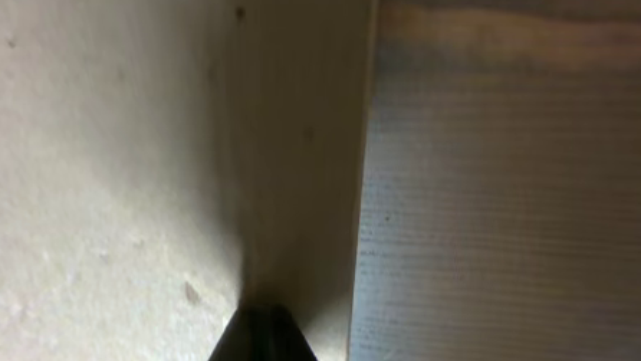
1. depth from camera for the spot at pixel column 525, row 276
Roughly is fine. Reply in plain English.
The range from the camera to the spot at pixel column 525, row 276 is 218 mm.
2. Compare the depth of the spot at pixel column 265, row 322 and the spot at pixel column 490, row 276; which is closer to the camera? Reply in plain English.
Comparing the spot at pixel column 265, row 322 and the spot at pixel column 490, row 276, the smaller distance from the camera belongs to the spot at pixel column 265, row 322.
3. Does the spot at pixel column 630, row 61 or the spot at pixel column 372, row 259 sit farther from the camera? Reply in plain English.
Of the two, the spot at pixel column 630, row 61 and the spot at pixel column 372, row 259, the farther is the spot at pixel column 372, row 259.
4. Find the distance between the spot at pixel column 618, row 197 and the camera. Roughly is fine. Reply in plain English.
The spot at pixel column 618, row 197 is at a depth of 201 mm.
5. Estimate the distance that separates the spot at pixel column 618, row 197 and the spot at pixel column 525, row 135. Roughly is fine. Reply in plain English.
The straight-line distance between the spot at pixel column 618, row 197 and the spot at pixel column 525, row 135 is 48 mm.
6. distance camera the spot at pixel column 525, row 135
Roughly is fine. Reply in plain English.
The image puts the spot at pixel column 525, row 135 at a depth of 190 mm.
